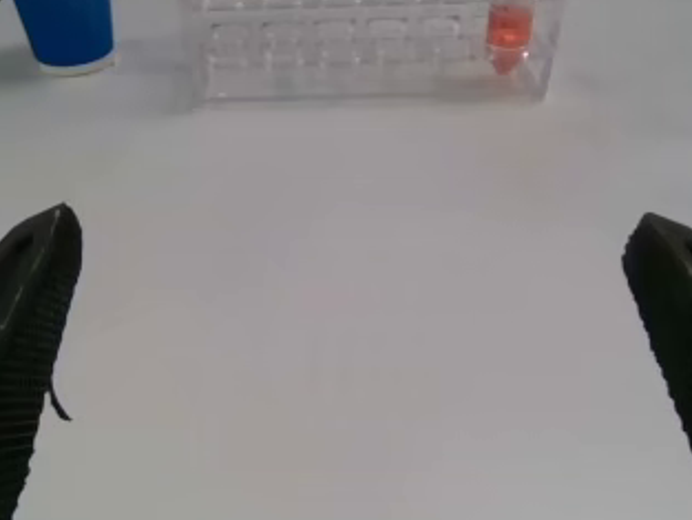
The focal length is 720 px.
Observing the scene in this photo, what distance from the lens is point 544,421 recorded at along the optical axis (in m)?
0.284

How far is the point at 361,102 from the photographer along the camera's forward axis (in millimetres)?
477

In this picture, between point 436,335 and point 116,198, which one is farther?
point 116,198

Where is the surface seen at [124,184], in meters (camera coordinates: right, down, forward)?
(-0.127, -0.043, 0.401)

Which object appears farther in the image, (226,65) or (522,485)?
(226,65)

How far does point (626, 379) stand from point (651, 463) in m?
0.040

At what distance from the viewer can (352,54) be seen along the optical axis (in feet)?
1.521

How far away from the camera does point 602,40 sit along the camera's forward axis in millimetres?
556

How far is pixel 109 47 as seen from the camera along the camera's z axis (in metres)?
0.511

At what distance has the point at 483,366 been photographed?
0.999 feet

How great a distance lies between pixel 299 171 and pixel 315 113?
0.218 feet

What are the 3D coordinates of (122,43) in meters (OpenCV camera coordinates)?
(-0.177, -0.171, 0.550)

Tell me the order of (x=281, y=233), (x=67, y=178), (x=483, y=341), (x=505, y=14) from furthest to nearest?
(x=505, y=14)
(x=67, y=178)
(x=281, y=233)
(x=483, y=341)

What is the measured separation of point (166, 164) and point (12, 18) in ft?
0.931

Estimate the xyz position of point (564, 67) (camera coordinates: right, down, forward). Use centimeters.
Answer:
(15.4, -13.6, 52.1)

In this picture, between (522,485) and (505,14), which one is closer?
(522,485)

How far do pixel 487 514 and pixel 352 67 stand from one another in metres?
0.307

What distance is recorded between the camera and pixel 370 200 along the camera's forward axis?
0.394 m

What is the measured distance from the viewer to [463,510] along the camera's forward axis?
0.254m

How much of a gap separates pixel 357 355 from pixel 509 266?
95 millimetres

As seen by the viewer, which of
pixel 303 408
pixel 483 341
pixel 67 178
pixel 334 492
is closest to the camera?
pixel 334 492

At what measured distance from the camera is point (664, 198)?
400 millimetres

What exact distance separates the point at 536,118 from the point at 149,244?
0.258 metres
